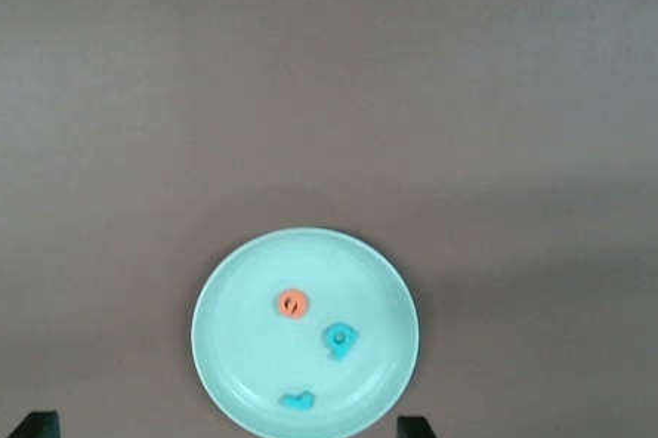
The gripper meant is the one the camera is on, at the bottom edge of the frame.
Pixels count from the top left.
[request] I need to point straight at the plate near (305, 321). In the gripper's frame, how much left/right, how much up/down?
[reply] right by 45 millimetres; down by 73 millimetres
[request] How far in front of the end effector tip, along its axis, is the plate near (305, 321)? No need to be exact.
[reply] 348 millimetres
